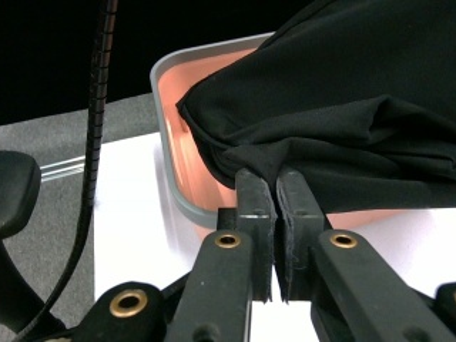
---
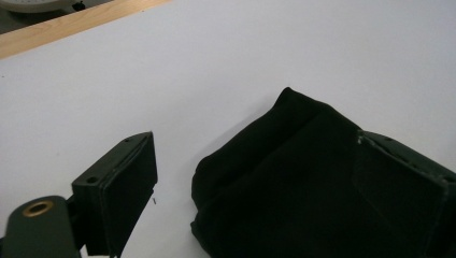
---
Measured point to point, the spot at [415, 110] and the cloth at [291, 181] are 0.15 metres apart.
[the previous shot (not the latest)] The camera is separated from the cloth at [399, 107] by 0.12 metres.
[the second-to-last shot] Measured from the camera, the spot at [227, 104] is 0.15 metres away.
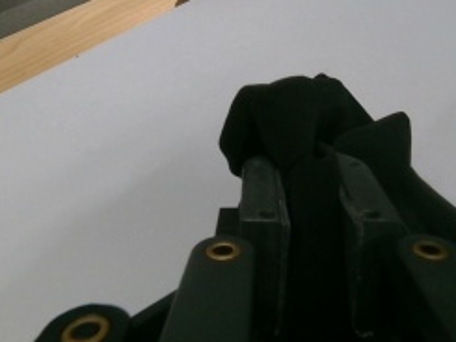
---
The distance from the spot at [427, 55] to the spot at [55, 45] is 0.35 metres.
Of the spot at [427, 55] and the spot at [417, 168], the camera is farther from the spot at [427, 55].
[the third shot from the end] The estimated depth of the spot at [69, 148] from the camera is 1.30 metres.
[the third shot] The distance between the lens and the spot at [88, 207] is 0.27 metres.
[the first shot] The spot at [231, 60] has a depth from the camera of 0.31 metres.
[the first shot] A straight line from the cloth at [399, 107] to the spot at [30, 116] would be 1.48 metres long.
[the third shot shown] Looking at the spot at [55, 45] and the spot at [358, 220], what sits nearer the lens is the spot at [358, 220].
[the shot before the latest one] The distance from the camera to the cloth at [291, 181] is 0.16 metres.
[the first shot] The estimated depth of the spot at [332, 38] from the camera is 0.14 metres.
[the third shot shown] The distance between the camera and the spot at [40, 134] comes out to 0.30 metres.
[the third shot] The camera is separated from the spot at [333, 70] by 0.34 metres.
